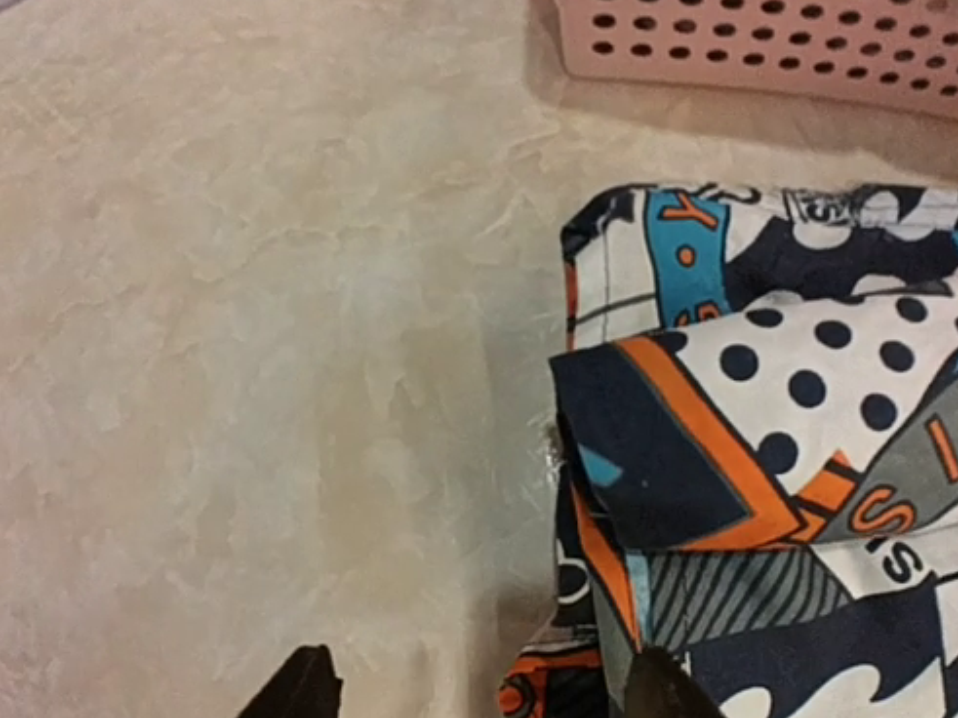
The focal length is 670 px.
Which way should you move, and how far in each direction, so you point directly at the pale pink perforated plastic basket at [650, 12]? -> 6.0 centimetres right / 10.3 centimetres up
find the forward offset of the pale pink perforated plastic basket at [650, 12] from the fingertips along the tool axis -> 17.7 centimetres
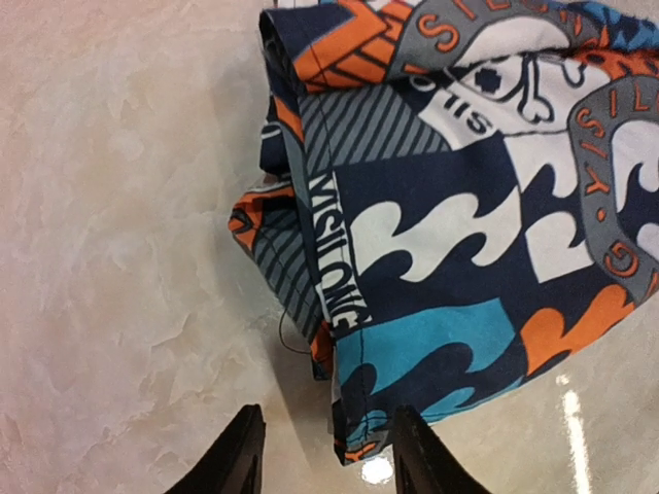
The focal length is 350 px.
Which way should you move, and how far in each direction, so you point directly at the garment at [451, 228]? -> 5.0 centimetres right / 3.4 centimetres up
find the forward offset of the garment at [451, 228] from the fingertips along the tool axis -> 6.5 centimetres
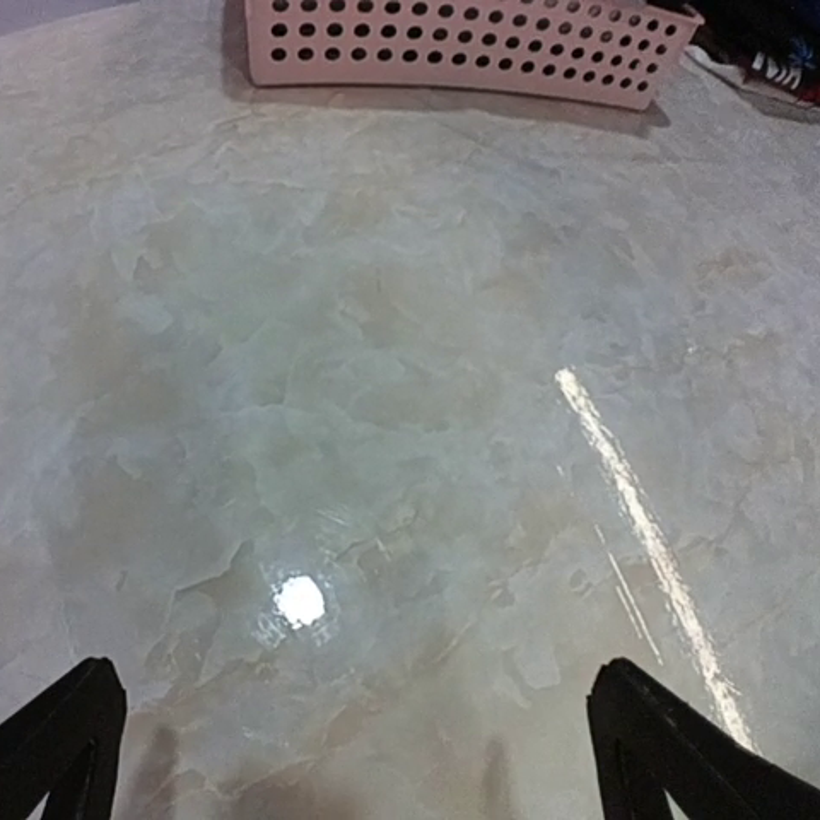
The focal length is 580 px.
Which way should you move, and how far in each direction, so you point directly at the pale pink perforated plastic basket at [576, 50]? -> 13.5 centimetres right / 15.9 centimetres up
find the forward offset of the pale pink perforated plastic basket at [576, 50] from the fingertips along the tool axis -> 29.8 centimetres
